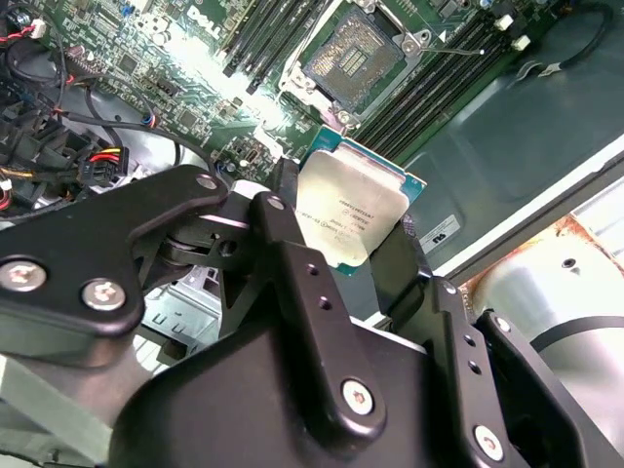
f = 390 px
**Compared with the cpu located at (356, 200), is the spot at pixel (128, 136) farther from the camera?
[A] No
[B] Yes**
[B] Yes

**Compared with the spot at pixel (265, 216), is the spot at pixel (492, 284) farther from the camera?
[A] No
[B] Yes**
[B] Yes

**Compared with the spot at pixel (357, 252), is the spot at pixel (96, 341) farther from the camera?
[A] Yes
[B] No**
[B] No

